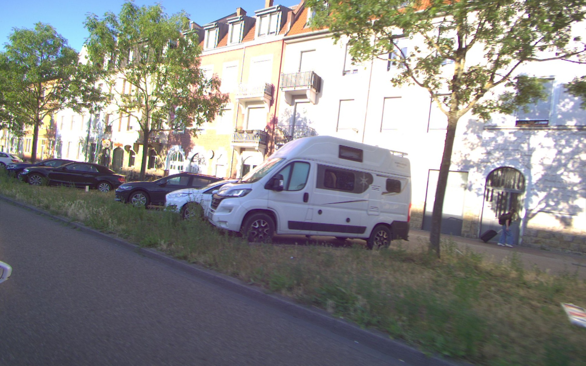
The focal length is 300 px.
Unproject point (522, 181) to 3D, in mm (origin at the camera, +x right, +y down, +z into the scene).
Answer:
(10128, -411, 13356)

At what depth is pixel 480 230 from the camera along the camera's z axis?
556 inches

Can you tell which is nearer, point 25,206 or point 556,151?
point 25,206

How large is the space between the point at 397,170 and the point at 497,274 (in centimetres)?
332

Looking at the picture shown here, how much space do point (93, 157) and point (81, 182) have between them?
24.1 m

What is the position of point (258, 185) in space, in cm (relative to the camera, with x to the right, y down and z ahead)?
(-81, -13, 670)

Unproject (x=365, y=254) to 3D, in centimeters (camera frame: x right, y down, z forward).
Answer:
(162, 139, 686)

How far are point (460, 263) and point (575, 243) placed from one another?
9.53 meters

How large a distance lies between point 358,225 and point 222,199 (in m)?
3.47

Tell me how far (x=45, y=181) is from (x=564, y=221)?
22.3 metres

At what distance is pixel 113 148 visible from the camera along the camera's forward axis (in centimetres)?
3139

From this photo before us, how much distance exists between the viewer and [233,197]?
664 centimetres

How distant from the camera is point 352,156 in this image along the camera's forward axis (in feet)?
25.4

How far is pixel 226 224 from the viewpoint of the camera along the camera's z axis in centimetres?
662

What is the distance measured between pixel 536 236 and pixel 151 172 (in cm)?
2827

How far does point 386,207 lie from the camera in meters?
8.12

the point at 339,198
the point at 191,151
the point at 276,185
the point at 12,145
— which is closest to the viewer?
the point at 276,185

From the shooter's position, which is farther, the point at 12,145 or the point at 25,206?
the point at 12,145

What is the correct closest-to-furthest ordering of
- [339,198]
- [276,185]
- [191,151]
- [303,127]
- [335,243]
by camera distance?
[276,185] → [339,198] → [335,243] → [303,127] → [191,151]

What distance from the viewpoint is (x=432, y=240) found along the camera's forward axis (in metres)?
7.21

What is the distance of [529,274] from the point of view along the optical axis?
716cm

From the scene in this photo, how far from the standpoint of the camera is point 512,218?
43.9ft
